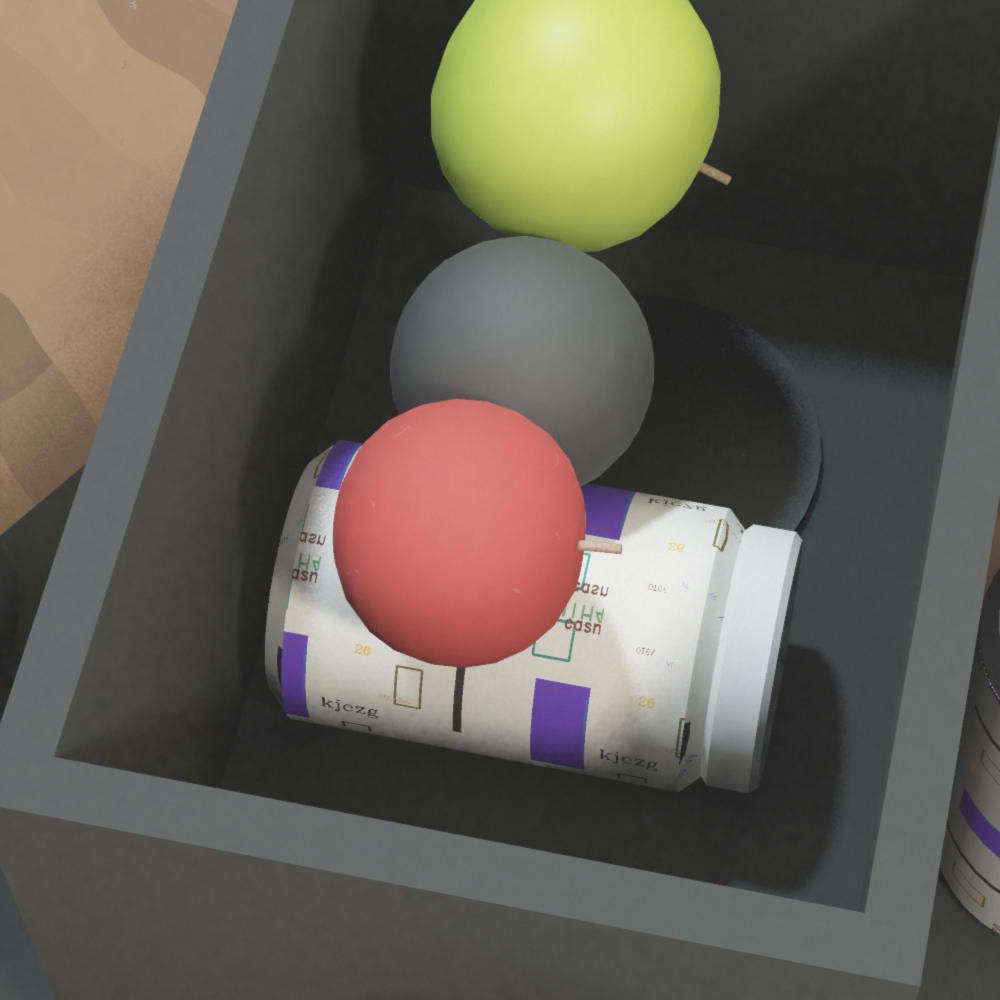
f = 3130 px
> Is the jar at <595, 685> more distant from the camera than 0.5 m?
yes
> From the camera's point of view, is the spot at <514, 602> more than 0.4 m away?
yes
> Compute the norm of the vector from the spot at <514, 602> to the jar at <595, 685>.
0.072 m
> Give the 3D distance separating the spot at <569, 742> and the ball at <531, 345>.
0.106 m
